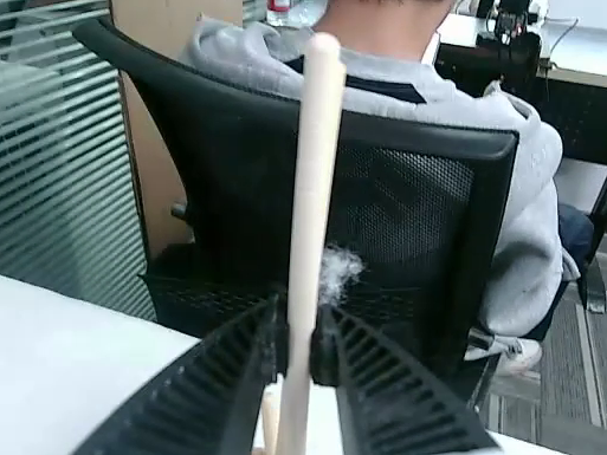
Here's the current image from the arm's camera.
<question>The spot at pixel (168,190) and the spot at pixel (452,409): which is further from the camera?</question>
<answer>The spot at pixel (168,190)</answer>
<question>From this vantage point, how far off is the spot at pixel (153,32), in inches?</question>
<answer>33.4 inches</answer>
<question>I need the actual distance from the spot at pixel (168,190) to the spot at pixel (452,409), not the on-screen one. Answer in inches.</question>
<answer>36.3 inches</answer>
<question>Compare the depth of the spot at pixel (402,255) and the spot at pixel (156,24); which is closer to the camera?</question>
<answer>The spot at pixel (402,255)</answer>
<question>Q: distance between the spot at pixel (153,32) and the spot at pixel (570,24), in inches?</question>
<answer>56.1 inches</answer>
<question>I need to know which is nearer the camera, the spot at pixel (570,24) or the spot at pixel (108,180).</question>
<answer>The spot at pixel (108,180)</answer>
